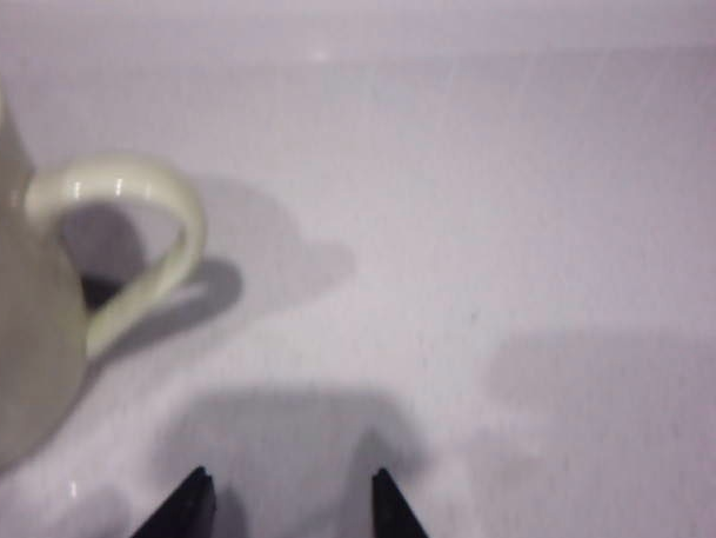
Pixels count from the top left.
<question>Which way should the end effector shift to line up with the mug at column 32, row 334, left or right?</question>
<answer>left</answer>
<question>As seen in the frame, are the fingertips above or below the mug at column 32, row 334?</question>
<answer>below</answer>
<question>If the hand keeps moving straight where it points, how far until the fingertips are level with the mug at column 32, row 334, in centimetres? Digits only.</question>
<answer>4.4</answer>
